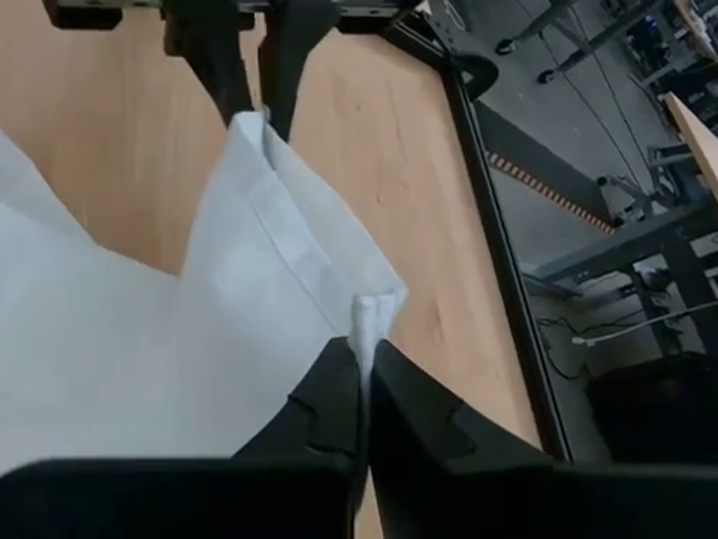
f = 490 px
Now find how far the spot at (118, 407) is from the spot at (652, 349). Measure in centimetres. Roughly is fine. 287 centimetres.
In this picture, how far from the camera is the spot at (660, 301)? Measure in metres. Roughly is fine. 2.72 metres.
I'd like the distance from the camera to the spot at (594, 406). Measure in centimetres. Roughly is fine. 240 centimetres.
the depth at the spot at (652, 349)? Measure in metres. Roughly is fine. 2.59 metres.
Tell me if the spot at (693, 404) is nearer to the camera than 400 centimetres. Yep.
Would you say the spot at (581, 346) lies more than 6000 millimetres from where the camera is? Nope.
